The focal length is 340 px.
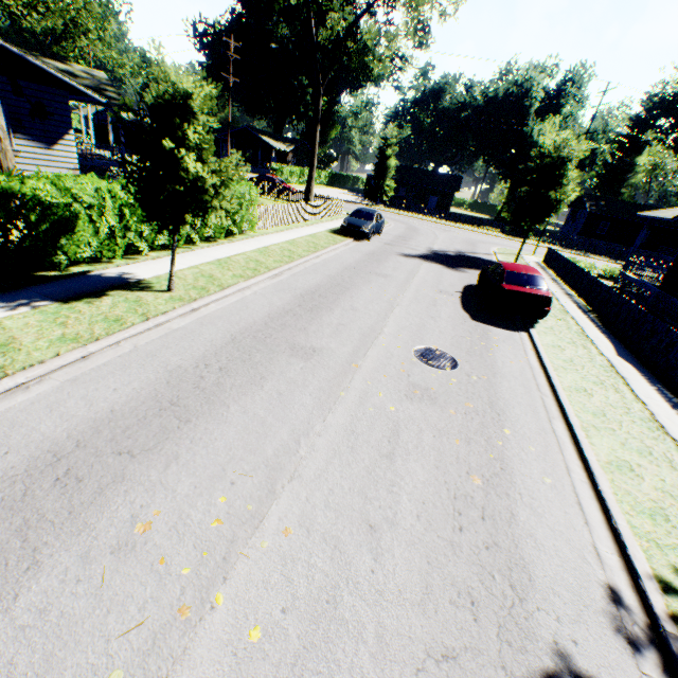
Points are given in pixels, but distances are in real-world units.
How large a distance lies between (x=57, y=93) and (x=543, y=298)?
20.8 metres

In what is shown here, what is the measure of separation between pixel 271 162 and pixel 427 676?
225ft

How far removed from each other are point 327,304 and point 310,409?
5.05m

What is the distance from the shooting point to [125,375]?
229 inches

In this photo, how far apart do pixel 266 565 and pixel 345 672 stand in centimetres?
115

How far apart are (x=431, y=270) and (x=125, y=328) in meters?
13.9

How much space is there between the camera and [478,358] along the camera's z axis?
29.3 feet

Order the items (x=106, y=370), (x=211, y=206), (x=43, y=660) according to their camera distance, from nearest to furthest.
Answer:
1. (x=43, y=660)
2. (x=106, y=370)
3. (x=211, y=206)

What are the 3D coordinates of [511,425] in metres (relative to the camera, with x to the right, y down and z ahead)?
(3.33, 1.67, 6.55)

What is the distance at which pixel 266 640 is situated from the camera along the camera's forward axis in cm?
300

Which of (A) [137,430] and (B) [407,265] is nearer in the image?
(A) [137,430]

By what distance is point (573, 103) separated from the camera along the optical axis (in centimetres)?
4912

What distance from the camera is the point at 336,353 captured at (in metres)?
7.80

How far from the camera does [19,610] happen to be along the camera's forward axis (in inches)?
113

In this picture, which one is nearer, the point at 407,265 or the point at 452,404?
the point at 452,404

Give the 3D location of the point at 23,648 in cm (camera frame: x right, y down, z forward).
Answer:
(-249, 245, 268)

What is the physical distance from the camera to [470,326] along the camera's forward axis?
431 inches

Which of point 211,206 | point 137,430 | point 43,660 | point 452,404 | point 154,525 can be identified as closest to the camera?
point 43,660

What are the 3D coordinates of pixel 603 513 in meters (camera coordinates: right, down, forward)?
(3.92, 2.58, 5.03)

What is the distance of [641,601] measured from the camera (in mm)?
3949

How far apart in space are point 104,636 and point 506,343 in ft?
34.4

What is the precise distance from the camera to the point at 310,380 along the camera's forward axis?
664cm

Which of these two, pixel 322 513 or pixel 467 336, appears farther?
pixel 467 336
